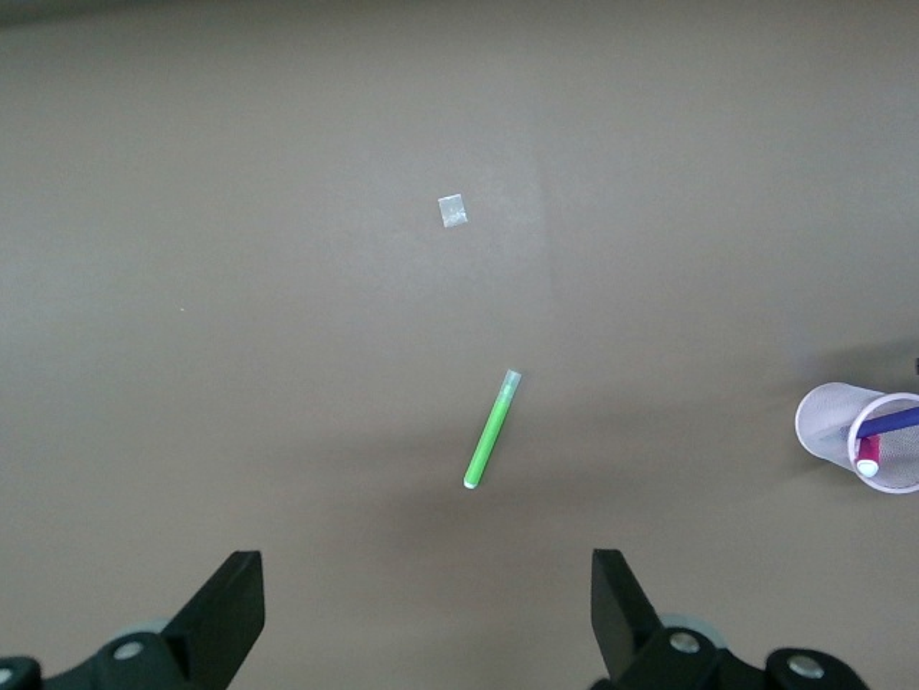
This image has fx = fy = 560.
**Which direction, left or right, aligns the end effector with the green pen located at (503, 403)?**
right

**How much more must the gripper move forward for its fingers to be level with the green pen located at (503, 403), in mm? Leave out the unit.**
410

